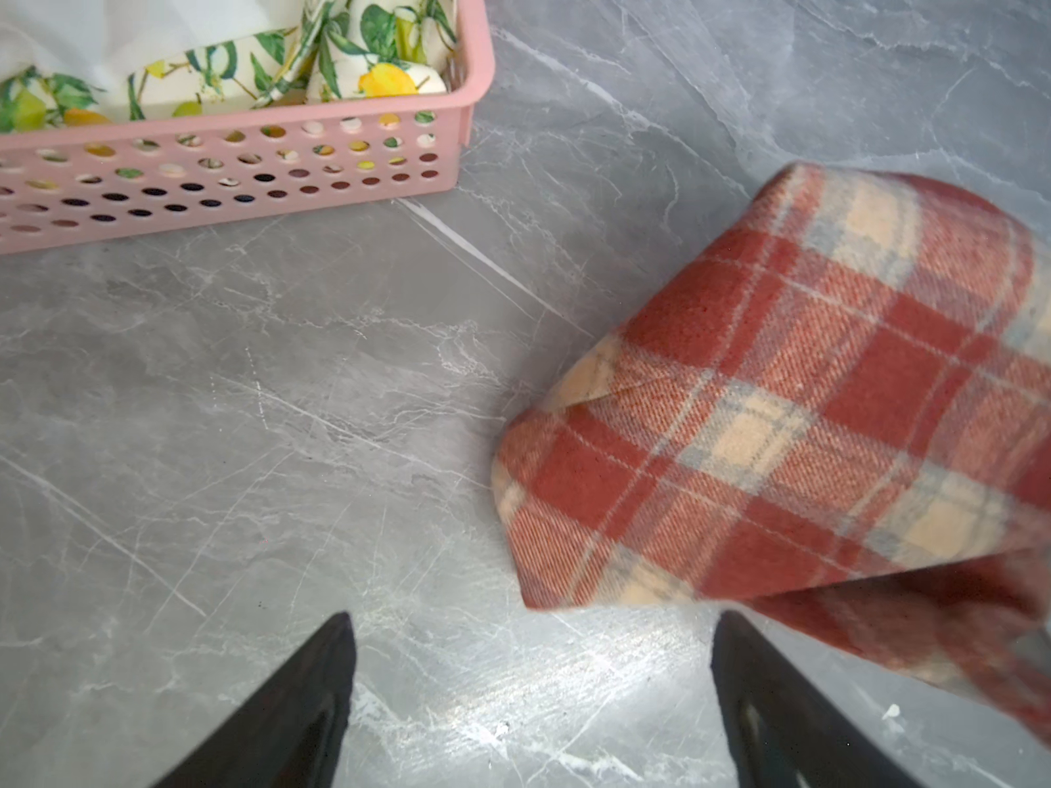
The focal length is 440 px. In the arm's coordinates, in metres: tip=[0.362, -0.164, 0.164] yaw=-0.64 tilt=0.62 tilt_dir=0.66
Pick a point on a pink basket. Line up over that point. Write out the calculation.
Pink basket: pixel (56, 187)
Where the gripper would land: (481, 522)
Gap right in the picture ~ -0.174 m
Gap up in the picture ~ 0.137 m
Picture right, in the arm's axes = (cos(yaw), sin(yaw)) = (cos(-0.64), sin(-0.64)) = (0.802, -0.597)
Picture up, in the arm's axes = (-sin(yaw), cos(yaw)) = (0.597, 0.802)
Move = gap right * picture right + gap up * picture up = -0.174 * (0.802, -0.597) + 0.137 * (0.597, 0.802) = (-0.058, 0.214) m
Target = tip + move = (0.362, -0.164) + (-0.058, 0.214) = (0.304, 0.050) m
Distance to move = sqrt((-0.058)**2 + 0.214**2) = 0.222 m
Lined up before the move (within 0.02 m)? 0.222 >= 0.02, so no
